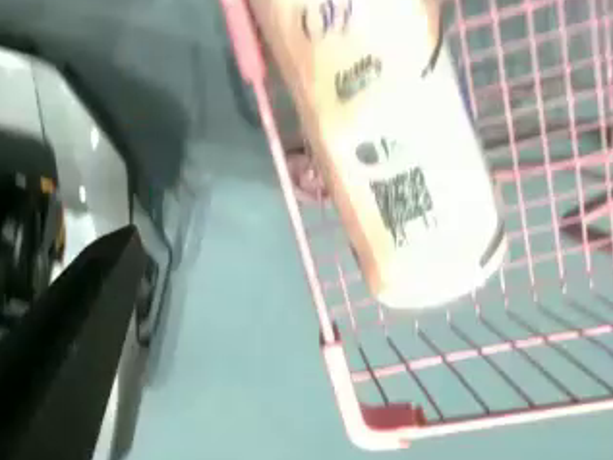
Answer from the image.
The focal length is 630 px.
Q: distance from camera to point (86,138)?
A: roughly 0.788 m
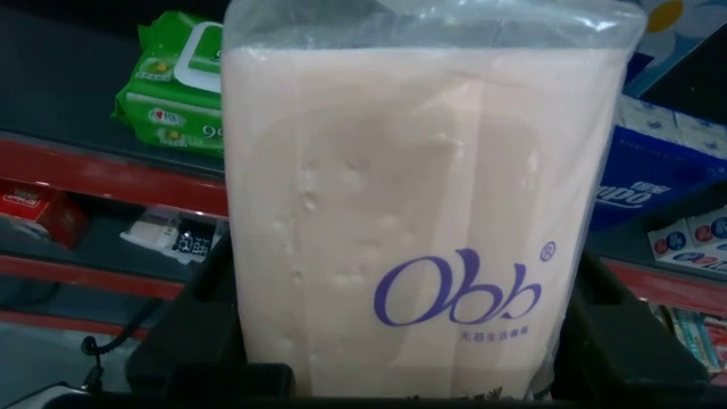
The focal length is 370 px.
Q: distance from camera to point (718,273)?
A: roughly 0.434 m
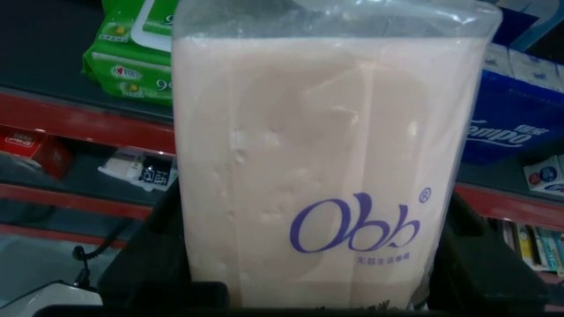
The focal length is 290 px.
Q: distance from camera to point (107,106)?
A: roughly 0.311 m
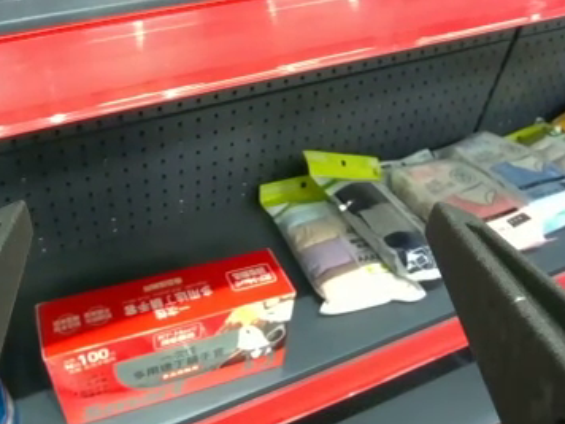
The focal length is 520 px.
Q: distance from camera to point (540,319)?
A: roughly 0.098 m
